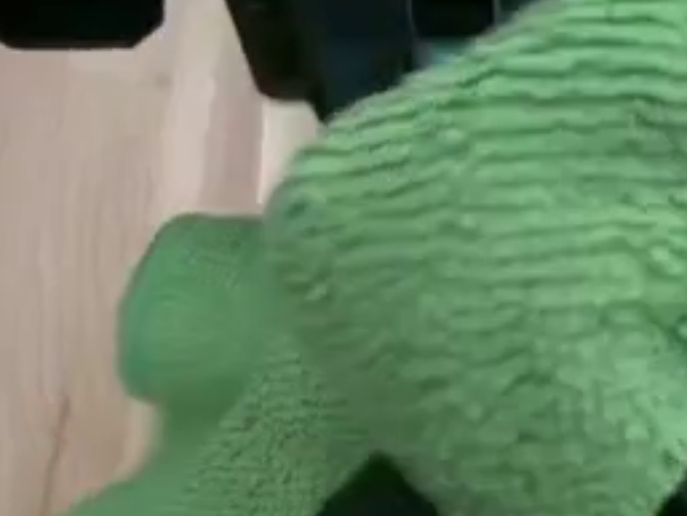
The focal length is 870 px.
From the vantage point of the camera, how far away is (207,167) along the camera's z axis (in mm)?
424

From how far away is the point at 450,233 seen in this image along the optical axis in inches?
3.03

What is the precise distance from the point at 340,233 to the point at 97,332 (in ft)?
1.001

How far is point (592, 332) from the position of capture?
0.074 m

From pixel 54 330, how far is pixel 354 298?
0.306 metres

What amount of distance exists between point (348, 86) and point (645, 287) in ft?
0.195

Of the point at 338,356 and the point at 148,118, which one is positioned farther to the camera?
the point at 148,118

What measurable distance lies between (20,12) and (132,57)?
0.940 feet

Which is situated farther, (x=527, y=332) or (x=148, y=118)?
(x=148, y=118)

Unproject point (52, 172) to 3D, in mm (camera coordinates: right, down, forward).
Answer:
(-124, -37, 397)

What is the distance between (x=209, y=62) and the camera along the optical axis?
0.458 meters

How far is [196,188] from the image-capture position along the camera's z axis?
1.367ft

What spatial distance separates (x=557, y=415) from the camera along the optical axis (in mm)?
74

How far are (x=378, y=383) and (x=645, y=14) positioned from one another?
4.1 centimetres

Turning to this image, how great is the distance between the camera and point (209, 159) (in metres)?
0.428

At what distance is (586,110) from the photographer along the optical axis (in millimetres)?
76

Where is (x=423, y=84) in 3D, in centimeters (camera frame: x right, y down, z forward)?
(0.8, -1.6, 8.0)

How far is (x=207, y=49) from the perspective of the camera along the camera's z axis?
1.513ft

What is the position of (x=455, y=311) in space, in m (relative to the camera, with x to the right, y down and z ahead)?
(0.010, 0.005, 0.077)
